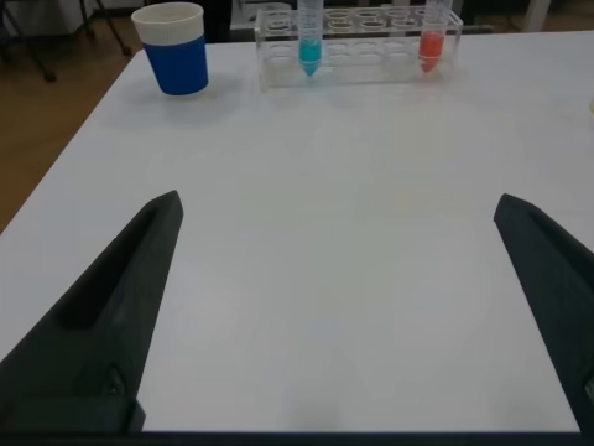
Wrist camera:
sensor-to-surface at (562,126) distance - 16.2 in.
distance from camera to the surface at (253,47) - 23.4 in.
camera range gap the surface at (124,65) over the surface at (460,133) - 78.9 in.
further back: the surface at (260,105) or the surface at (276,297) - The surface at (260,105).
